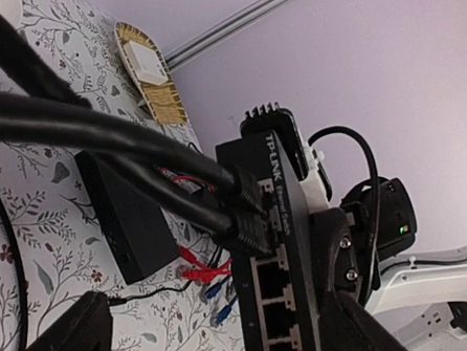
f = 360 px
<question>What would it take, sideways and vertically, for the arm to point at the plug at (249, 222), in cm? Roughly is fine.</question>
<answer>right: 1 cm / up: 2 cm</answer>
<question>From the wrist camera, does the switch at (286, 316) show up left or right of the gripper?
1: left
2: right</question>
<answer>2: right</answer>
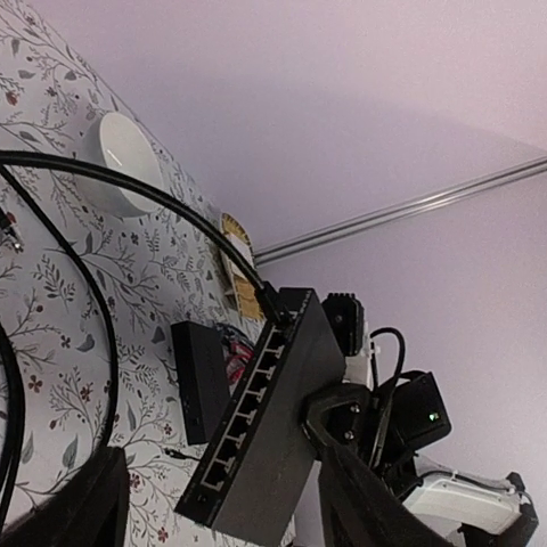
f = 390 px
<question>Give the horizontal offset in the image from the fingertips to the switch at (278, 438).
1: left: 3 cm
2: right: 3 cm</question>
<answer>2: right: 3 cm</answer>
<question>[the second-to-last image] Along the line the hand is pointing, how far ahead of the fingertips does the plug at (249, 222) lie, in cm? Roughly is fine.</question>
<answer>2 cm</answer>
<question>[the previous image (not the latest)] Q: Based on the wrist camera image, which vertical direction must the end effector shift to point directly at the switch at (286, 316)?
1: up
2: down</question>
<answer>2: down</answer>
